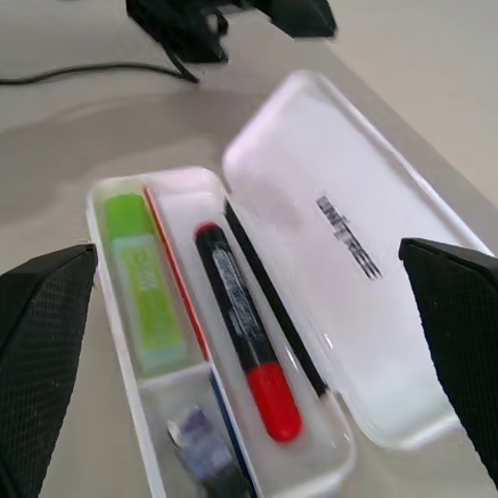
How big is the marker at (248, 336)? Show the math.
Physical span ≈ 12.3 cm
Edges: (204, 224), (290, 440)
Span in pixels = √((290 − 204)² + (440 − 224)²) = 232 px
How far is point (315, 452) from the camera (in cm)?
20.1
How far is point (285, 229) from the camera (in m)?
0.268
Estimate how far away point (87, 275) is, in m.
0.095
